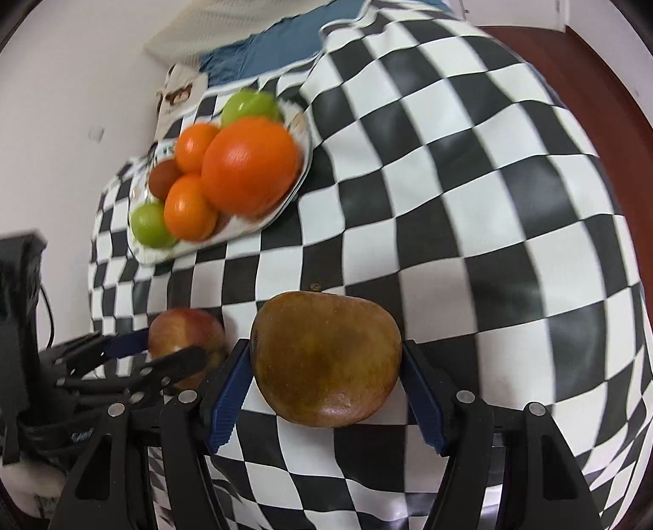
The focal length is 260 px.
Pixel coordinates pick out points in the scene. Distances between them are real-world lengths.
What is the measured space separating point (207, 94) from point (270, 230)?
0.888 ft

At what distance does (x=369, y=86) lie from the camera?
6.73 inches

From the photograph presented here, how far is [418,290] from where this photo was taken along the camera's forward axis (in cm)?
13.9

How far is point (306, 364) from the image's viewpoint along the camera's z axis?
0.273 ft

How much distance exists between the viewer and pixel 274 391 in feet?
0.285

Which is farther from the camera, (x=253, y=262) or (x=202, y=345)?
(x=253, y=262)

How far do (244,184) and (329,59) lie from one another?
0.143 meters

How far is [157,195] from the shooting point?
9.03 inches

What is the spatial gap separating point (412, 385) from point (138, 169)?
1.436 ft

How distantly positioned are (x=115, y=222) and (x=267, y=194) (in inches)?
11.34

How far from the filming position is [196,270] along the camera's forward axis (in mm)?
235

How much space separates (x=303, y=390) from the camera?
8.3 centimetres

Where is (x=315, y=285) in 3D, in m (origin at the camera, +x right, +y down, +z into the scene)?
(-0.007, 0.013, 0.173)

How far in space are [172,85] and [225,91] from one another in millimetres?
1139

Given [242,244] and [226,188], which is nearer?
[226,188]

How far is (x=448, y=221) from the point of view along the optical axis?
0.139 m

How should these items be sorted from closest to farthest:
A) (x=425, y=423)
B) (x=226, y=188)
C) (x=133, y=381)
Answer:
(x=425, y=423)
(x=133, y=381)
(x=226, y=188)

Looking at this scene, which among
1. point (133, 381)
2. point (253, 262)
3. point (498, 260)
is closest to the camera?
point (133, 381)

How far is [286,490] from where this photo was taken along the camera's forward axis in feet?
0.412

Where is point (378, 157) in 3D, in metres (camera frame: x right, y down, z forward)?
(0.038, -0.080, 0.182)

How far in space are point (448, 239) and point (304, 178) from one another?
13.2 cm

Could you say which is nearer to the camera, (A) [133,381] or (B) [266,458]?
(A) [133,381]

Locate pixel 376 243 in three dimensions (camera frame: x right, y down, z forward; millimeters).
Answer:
(32, -14, 166)
